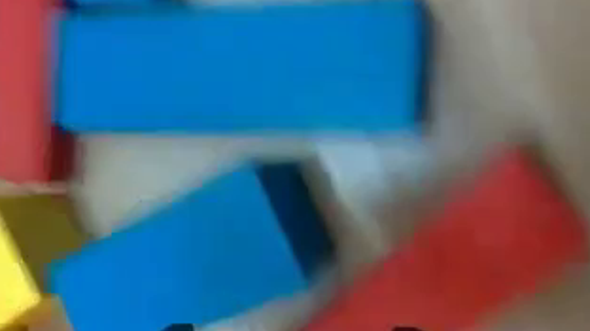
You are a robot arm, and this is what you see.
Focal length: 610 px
If a laser pointer's dot moved from the red block at column 503, row 239 to the blue block at column 229, row 250 on a screen displaying this picture, would it travel left or right?
(A) right
(B) left
Answer: (B)
Of the red block at column 503, row 239 or the blue block at column 229, row 250, which one would someone be wrong to call the one on the left in this photo?
(A) the red block
(B) the blue block
Answer: (A)
